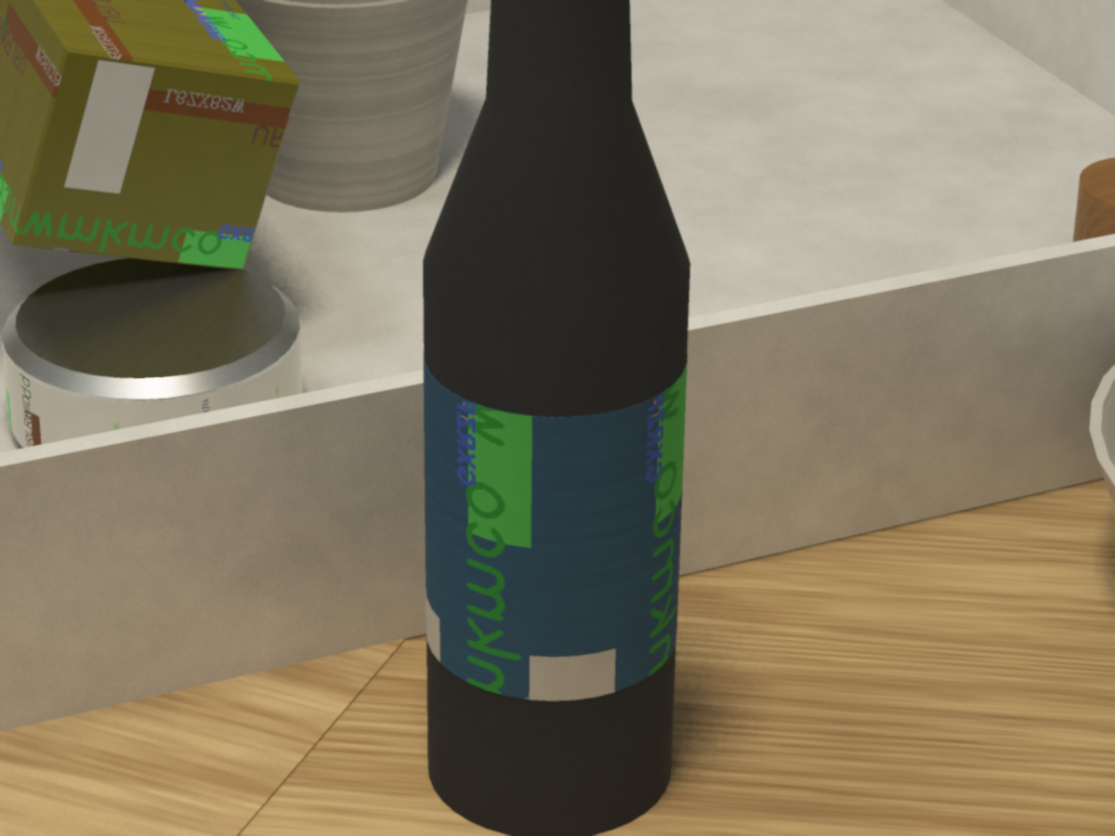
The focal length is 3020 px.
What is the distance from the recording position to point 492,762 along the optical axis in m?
0.71

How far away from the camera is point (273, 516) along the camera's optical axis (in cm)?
75.6

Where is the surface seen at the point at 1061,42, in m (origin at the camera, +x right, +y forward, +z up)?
(0.186, 1.111, 0.138)

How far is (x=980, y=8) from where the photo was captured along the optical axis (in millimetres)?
1160

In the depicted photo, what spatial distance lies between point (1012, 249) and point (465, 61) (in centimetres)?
24.0

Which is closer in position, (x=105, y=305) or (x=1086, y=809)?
(x=1086, y=809)

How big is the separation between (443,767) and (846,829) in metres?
0.10

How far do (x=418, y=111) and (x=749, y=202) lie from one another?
0.12 metres

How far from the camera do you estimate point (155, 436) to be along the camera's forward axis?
73.1 centimetres

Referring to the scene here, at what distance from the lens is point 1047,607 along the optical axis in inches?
31.85

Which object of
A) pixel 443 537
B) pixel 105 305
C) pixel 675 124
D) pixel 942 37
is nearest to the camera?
pixel 443 537

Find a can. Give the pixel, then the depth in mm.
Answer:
(145, 347), 849 mm

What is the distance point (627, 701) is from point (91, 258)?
13.39 inches

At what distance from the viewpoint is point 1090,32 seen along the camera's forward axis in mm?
1092

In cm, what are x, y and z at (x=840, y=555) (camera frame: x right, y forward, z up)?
(7.8, 83.1, -3.8)

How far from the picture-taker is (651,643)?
70.3 centimetres

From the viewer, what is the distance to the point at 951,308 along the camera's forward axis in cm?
81.6

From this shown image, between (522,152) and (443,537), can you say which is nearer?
(522,152)
